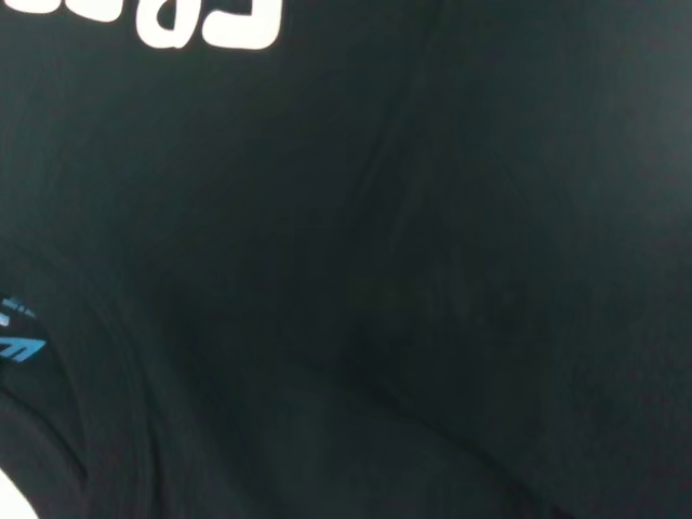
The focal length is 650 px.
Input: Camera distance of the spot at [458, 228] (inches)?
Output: Approx. 8.4 in.
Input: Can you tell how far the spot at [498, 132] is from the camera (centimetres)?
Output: Approx. 21.4 cm.
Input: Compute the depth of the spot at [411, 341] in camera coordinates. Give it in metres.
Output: Approx. 0.213 m.
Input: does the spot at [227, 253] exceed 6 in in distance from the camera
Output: Yep.
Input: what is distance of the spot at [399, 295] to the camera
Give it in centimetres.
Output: Approx. 21.7 cm.
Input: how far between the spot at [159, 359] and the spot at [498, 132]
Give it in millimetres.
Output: Approx. 147 mm.
